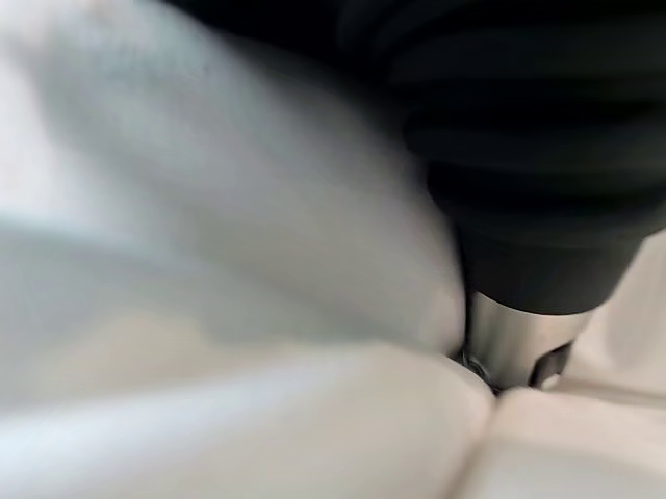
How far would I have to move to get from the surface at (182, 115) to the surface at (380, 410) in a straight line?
116 mm.

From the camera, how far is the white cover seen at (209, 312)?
95 mm.

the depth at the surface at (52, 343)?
77 mm.

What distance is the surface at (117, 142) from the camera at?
82 mm.

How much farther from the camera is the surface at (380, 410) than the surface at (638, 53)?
62 mm.

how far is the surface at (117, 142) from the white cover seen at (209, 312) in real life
52 mm.

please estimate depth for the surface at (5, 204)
82 mm.

